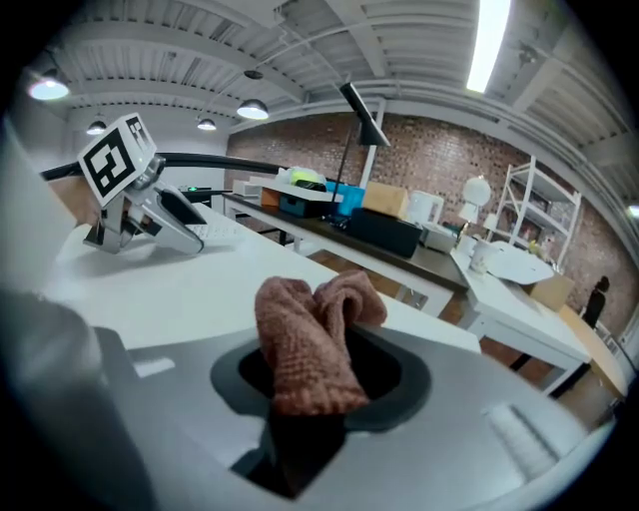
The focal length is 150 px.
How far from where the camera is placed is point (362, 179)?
2.303 m

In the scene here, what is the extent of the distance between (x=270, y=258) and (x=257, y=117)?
2.980 meters

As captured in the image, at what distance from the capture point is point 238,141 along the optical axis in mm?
4283

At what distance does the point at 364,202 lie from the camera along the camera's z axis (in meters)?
0.435

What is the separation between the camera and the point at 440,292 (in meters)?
0.318

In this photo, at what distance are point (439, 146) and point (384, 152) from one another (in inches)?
33.78

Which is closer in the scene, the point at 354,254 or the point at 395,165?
the point at 354,254

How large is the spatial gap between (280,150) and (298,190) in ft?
12.348

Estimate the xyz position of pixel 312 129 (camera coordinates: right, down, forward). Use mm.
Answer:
(-186, -2559, 2709)

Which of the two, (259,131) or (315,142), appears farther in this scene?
(259,131)

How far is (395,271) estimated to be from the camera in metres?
0.369

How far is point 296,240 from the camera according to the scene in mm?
1559

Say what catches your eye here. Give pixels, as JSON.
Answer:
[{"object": "reddish-brown cloth", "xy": [305, 344]}]

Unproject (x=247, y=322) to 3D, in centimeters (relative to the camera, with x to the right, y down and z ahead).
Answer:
(-6.5, 6.5, 11.9)

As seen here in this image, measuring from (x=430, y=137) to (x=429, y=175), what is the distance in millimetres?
603

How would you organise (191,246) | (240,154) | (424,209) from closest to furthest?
(191,246), (424,209), (240,154)

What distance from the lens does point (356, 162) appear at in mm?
2399

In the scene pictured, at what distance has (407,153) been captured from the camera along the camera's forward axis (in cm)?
189.7
